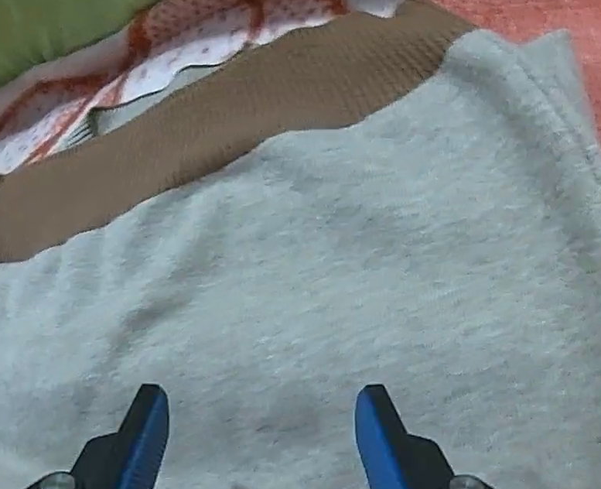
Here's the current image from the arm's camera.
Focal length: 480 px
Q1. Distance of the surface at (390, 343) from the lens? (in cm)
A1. Looks like 17.4 cm.

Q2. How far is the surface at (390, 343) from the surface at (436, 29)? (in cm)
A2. Looks like 15.2 cm.

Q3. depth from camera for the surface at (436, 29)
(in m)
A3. 0.212 m, roughly.

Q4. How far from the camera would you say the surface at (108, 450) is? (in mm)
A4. 86 mm or so.

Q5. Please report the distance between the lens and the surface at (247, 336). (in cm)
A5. Somewhere near 19.4 cm.

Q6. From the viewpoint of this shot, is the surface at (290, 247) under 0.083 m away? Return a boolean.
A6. False

